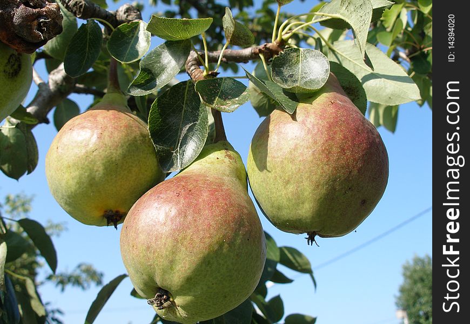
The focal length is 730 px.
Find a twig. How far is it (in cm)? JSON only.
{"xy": [232, 56], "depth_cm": 46.7}
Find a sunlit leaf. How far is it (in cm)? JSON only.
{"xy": [178, 27], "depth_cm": 41.0}
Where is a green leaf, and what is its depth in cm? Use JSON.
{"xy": [378, 78], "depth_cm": 45.3}
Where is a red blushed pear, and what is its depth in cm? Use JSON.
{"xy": [318, 166], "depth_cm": 37.2}
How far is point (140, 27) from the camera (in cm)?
45.1
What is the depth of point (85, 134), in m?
0.406
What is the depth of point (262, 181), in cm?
38.8
